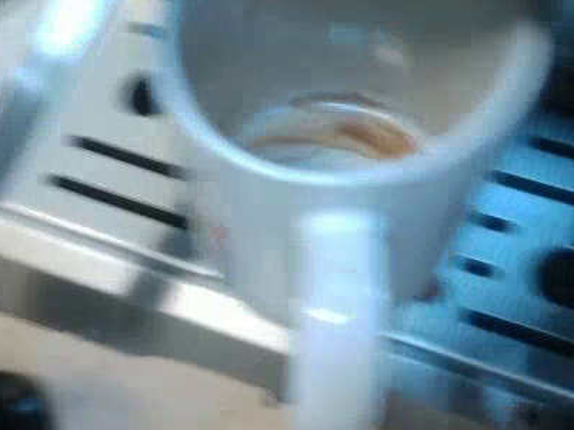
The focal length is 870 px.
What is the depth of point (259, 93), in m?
0.23
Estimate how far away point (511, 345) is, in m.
0.25
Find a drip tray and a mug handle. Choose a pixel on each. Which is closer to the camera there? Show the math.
Drip tray: at (564, 307), depth ~ 25.5 cm
Mug handle: at (336, 386), depth ~ 17.3 cm
Depths: 17.3 < 25.5
Closer to the camera: mug handle
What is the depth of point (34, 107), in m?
0.29
